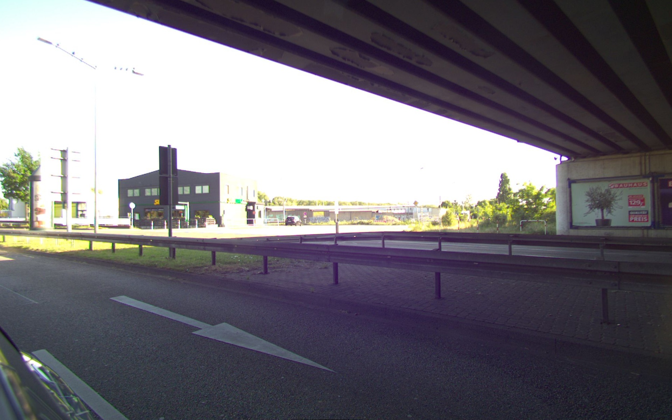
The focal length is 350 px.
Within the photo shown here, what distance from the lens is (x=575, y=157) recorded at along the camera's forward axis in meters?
21.4

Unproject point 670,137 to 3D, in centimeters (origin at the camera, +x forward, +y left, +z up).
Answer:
(1880, -1826, 376)

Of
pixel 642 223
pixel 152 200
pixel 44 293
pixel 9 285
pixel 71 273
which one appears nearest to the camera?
pixel 44 293

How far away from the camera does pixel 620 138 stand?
55.2 ft

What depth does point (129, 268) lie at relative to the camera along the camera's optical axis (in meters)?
9.71

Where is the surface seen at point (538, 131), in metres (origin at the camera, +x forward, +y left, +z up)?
(15.27, -9.08, 3.31)

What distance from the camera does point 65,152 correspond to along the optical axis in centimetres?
2091

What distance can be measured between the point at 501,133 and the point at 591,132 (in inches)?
234

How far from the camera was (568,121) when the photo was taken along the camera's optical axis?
1510 centimetres

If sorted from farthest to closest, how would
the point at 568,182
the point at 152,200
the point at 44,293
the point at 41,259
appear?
the point at 152,200, the point at 568,182, the point at 41,259, the point at 44,293

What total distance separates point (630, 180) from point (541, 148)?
5377mm

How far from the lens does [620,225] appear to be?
19527mm

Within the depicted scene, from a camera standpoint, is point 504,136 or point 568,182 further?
point 568,182

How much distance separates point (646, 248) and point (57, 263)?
1704 centimetres

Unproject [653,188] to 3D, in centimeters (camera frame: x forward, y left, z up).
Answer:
(1859, -1720, 107)

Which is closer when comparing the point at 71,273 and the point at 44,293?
the point at 44,293

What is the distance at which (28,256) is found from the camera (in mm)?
14493

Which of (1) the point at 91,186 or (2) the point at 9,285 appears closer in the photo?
(2) the point at 9,285

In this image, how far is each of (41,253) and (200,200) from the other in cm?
3533

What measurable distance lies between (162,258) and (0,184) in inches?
1872

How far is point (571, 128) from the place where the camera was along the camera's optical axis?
1493cm

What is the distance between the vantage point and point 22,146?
142 ft

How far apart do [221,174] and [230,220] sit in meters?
6.43
